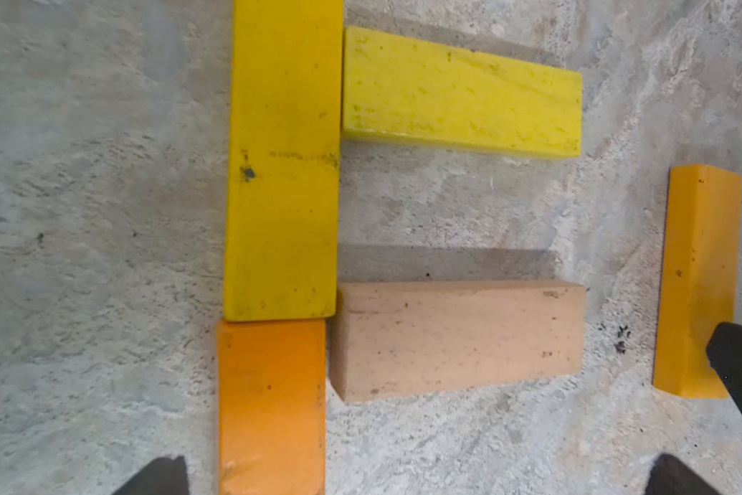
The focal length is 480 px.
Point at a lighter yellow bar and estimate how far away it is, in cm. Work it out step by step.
Pixel: (462, 94)
Edges: (457, 147), (468, 50)
Span in the image = sqrt((468 - 457)**2 + (147 - 50)**2) = 98 px
True span ~ 2.9 cm
Depth = focal length * true span / span in the image = 480 * 2.9 / 98 = 14.2 cm
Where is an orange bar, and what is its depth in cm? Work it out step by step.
Pixel: (272, 463)
Edges: (219, 464), (325, 464)
Span in the image = 325 - 219 = 106 px
True span ~ 2.8 cm
Depth = focal length * true span / span in the image = 480 * 2.8 / 106 = 12.7 cm
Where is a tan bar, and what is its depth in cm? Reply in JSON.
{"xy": [458, 340], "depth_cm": 14.7}
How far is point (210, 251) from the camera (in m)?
0.13
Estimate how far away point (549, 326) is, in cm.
16.1
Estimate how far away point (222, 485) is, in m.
0.12
